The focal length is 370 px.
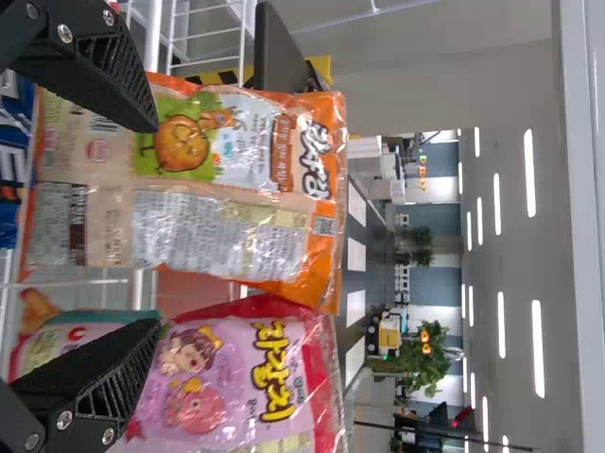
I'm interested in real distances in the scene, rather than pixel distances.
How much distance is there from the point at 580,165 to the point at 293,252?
0.196 m

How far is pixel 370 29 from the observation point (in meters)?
1.535

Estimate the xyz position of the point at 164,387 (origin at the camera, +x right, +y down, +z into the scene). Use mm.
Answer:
(-84, 97, 218)

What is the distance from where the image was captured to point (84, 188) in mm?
219

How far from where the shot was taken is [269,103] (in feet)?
0.841

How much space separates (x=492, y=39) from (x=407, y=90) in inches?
15.96

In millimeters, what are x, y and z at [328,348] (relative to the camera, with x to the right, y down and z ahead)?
(16, 95, 282)

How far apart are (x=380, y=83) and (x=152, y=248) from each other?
164.3 cm

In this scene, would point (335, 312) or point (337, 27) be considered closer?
point (335, 312)

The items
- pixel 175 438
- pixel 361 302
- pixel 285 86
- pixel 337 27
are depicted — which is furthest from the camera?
pixel 361 302

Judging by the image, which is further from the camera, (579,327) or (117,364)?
(579,327)

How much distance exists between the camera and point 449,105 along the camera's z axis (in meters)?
1.877

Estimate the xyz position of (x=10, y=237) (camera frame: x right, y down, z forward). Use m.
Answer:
(-0.222, 0.010, 0.276)

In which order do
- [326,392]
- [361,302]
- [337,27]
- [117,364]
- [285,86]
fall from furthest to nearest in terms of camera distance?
[361,302] > [337,27] > [285,86] > [326,392] > [117,364]

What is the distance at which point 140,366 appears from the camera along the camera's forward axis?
0.131 metres

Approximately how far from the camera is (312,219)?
261 millimetres

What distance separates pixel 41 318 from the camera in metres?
0.237

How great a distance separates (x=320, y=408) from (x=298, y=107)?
216 millimetres

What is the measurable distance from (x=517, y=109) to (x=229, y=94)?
208.4 centimetres

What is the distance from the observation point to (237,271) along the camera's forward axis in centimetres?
24.9

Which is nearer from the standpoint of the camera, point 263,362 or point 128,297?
point 263,362

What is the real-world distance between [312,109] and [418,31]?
1466mm

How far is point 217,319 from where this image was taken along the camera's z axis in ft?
0.831
